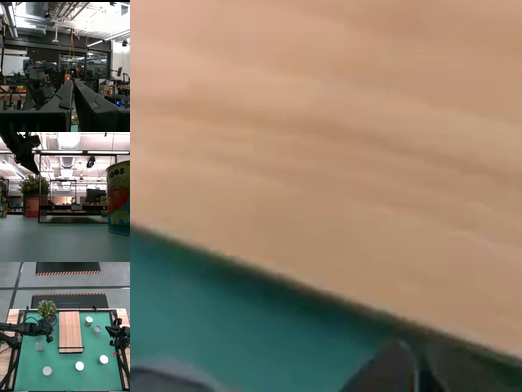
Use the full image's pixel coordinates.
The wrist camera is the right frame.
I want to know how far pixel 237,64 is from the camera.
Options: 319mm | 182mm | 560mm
319mm
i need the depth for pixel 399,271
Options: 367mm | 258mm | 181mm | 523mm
258mm
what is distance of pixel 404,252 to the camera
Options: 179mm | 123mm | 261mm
261mm
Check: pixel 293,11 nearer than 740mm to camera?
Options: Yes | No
Yes
